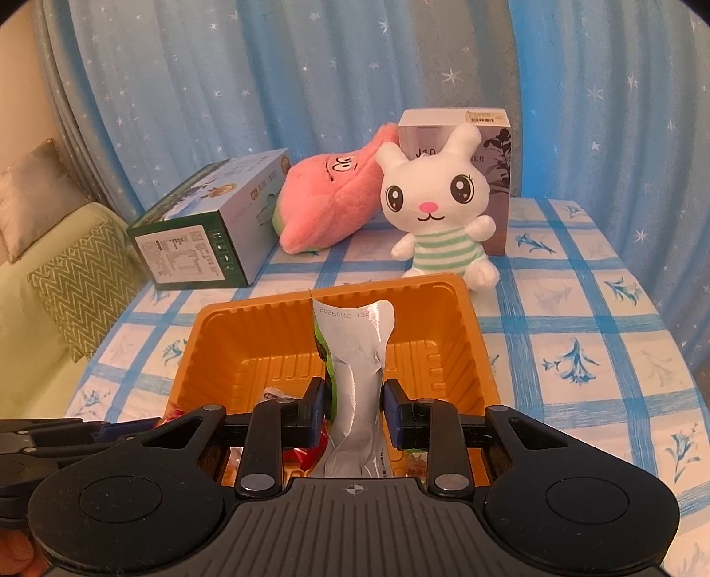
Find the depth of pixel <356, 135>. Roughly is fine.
Somewhere near 62 cm.
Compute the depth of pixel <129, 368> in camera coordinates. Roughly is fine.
Looks like 38 cm.
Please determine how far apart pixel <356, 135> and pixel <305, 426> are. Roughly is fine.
The distance is about 66 cm.
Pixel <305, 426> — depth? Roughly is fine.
It's roughly 9 cm from the lens.
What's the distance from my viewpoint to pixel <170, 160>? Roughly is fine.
89 cm.
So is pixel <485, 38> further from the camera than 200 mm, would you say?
Yes
